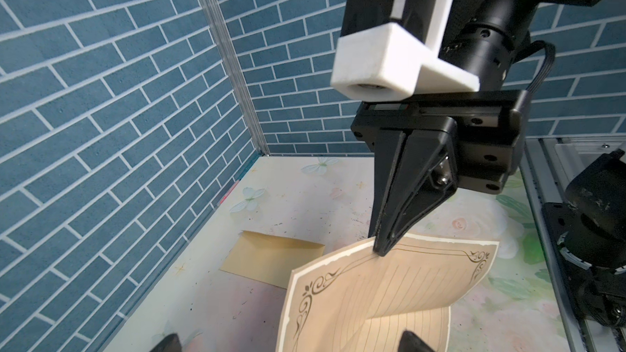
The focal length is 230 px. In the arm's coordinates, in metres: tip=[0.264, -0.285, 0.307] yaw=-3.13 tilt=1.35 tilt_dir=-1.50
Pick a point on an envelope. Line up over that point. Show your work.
Envelope: pixel (270, 260)
Going straight down, the gripper lands: below the picture
Error right in the picture ≈ -0.115 m
Error up in the picture ≈ 0.284 m
Picture right, in the arm's axes = (cos(yaw), sin(yaw)) = (cos(-3.13), sin(-3.13)) = (-1.000, -0.012)
Picture up, in the arm's axes = (-sin(yaw), cos(yaw)) = (0.012, -1.000)
Move = error right × picture right + error up × picture up = -0.115 × (-1.000, -0.012) + 0.284 × (0.012, -1.000) = (0.118, -0.283) m
Target = tip + move = (0.264, -0.285) + (0.118, -0.283) = (0.382, -0.568) m
Length of the move = √(0.118² + (-0.283)²) = 0.307 m
Lined up already (within 0.02 m)? 0.307 ≥ 0.02, so no
